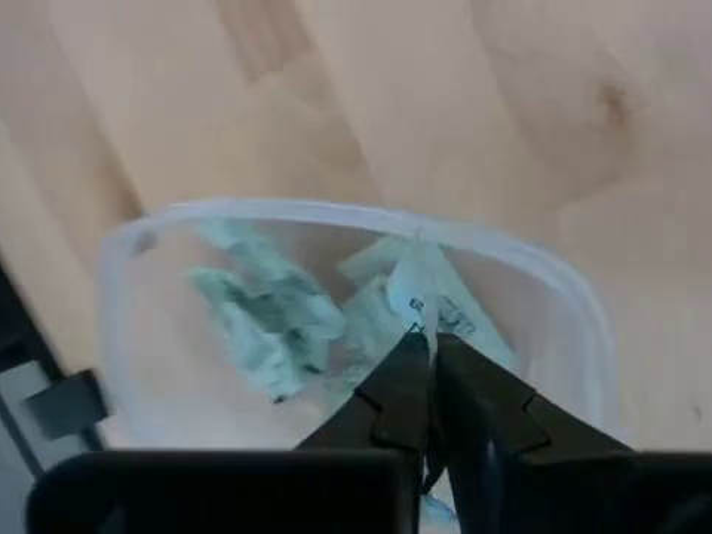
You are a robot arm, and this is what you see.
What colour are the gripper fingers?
black

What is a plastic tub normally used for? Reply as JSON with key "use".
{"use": "holding or storing things"}

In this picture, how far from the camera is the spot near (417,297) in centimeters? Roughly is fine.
Maybe 15 cm.

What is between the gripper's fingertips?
a pale, crinkled packet

